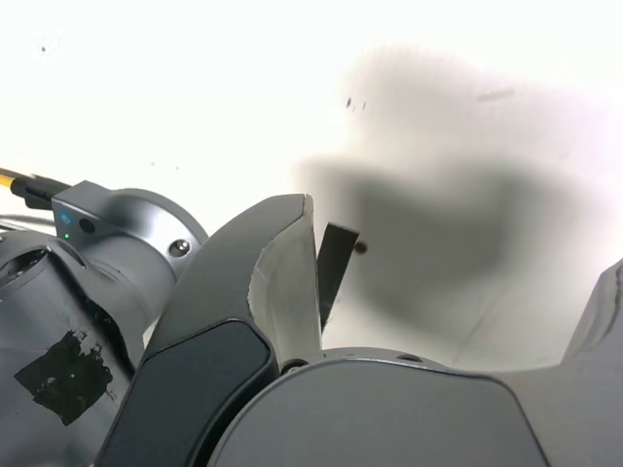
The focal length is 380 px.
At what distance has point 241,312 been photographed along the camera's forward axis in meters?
0.075

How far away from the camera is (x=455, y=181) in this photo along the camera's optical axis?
200mm

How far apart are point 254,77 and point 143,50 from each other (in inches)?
2.55

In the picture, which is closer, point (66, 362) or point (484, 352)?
point (66, 362)

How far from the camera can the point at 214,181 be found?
23.7cm

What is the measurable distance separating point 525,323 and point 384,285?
89 mm

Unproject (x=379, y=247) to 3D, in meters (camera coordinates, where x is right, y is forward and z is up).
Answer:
(0.043, 0.231, -0.008)

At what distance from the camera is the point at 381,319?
10.22 inches

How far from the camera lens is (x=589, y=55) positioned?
0.521 feet

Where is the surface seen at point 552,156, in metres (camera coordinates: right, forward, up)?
(0.118, 0.182, 0.038)

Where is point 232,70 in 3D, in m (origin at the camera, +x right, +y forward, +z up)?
(-0.040, 0.199, 0.086)

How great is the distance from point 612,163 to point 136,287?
257mm

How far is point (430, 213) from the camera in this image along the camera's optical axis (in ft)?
0.696

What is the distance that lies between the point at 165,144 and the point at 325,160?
100mm

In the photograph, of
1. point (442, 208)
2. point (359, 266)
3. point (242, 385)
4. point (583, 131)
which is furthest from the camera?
point (359, 266)

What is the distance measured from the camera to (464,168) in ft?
0.640

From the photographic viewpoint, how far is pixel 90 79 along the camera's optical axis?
0.730 ft

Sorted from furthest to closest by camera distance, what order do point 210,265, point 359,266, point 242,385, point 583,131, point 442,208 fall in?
point 359,266, point 442,208, point 583,131, point 210,265, point 242,385

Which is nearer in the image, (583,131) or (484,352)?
(583,131)

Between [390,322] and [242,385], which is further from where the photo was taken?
[390,322]

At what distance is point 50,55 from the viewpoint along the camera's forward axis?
0.222 meters

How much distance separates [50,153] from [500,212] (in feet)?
0.948

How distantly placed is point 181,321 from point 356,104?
0.152m
